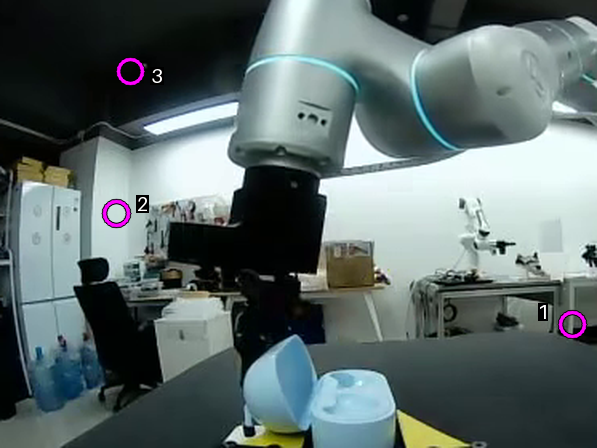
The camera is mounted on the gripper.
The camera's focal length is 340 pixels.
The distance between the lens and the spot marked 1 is 2.1 m.
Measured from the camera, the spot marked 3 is 3.3 m away.
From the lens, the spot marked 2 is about 3.6 m away.
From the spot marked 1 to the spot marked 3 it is 5.2 m.
